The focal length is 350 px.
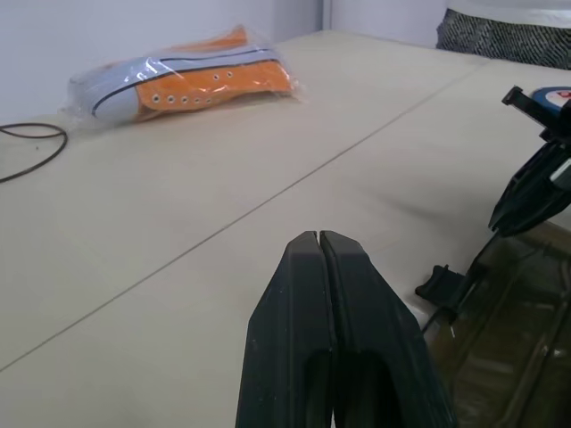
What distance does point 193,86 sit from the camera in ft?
1.404

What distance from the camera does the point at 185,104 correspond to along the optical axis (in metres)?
0.436

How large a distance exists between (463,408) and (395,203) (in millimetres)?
168

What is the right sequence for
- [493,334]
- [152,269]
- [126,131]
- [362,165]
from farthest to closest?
[126,131] > [362,165] > [152,269] > [493,334]

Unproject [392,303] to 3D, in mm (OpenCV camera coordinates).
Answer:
(20, 16, 66)

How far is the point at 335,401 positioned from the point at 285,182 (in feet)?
0.919

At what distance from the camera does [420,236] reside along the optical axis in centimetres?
26.5

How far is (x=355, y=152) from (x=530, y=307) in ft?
0.726

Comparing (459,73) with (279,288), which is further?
(459,73)

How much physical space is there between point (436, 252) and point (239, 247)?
14.4 centimetres

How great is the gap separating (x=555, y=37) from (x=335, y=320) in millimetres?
790

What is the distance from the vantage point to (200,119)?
1.479 feet

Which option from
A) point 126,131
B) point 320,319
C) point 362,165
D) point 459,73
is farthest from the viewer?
point 459,73

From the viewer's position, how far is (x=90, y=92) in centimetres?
39.3

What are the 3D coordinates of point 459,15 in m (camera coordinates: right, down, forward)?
(0.355, -0.407, 0.696)

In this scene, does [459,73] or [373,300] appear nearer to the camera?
[373,300]

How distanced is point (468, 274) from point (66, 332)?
25.6 cm

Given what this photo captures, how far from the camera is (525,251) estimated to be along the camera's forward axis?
0.792 ft

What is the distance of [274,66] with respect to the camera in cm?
48.5

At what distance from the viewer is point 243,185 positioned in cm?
33.1

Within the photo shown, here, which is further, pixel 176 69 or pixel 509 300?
pixel 176 69

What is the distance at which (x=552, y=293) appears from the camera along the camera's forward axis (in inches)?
8.48

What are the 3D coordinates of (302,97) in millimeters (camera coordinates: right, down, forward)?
(27, -170, 500)
